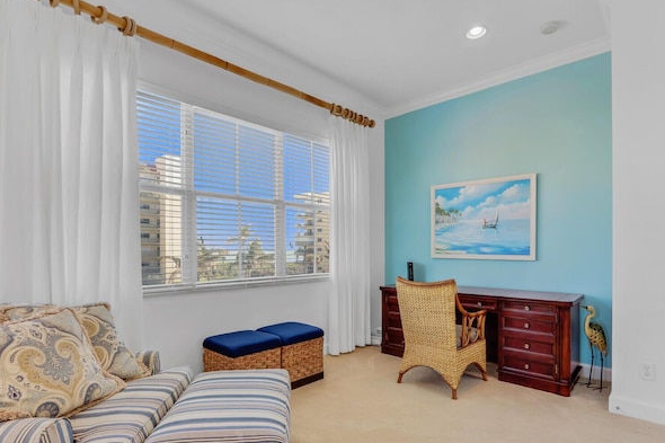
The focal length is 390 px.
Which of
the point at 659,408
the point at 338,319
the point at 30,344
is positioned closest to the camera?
the point at 30,344

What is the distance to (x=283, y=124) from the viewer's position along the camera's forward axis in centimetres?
369

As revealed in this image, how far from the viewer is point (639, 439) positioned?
226 cm

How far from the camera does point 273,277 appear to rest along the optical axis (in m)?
3.59

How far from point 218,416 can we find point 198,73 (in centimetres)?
253

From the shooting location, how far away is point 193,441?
1.36 metres

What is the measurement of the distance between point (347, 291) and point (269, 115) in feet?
6.42

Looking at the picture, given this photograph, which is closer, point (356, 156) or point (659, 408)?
point (659, 408)

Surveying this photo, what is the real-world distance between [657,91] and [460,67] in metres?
1.60

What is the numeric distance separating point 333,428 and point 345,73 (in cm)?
316

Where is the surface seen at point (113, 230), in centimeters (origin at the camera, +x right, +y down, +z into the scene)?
(-136, 6, 236)

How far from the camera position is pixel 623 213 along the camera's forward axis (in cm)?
262

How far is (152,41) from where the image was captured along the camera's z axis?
8.44ft

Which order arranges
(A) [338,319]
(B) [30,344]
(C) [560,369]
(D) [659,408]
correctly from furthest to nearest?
(A) [338,319] > (C) [560,369] > (D) [659,408] > (B) [30,344]

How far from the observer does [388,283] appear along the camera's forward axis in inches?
189

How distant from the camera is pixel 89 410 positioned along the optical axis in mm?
1561

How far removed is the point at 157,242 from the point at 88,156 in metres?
0.77

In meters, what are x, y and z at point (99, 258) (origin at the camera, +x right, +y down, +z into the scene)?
(-1.41, 0.23, 2.30)

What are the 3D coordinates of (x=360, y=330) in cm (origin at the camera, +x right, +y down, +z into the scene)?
(31, 122, 430)

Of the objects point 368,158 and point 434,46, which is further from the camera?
point 368,158

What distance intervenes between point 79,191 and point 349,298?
8.91 feet

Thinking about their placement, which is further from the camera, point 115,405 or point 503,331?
point 503,331

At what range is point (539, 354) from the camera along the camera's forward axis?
10.0ft
